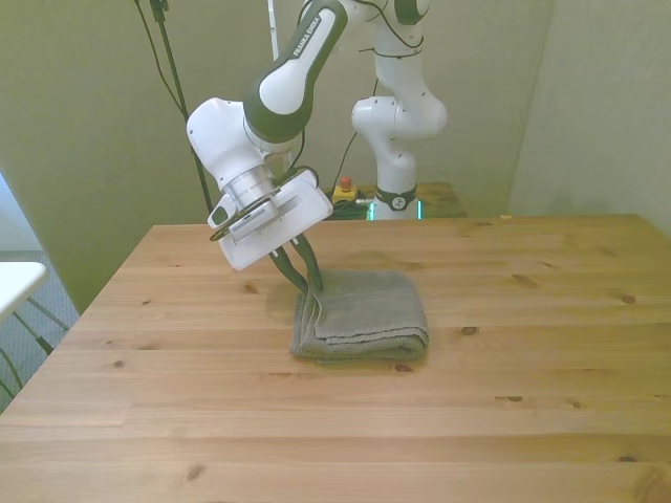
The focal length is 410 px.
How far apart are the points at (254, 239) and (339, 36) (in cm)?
35.0
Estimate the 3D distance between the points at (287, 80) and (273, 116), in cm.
5.7
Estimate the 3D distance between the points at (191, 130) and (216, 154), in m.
0.056
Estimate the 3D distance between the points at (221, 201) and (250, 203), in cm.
5.2
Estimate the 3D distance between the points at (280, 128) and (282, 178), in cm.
9.5
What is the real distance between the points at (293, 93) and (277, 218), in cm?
19.2
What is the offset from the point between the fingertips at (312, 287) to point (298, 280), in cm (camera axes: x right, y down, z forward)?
-2.4, -1.3, -0.5
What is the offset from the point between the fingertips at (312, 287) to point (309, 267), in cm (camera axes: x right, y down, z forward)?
-0.4, -3.4, -1.9
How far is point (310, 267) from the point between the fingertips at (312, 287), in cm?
4.0
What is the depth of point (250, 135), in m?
0.652
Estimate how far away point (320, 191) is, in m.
0.658
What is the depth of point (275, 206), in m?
0.663
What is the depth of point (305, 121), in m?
0.597
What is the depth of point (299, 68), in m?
0.593
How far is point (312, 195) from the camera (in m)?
0.643
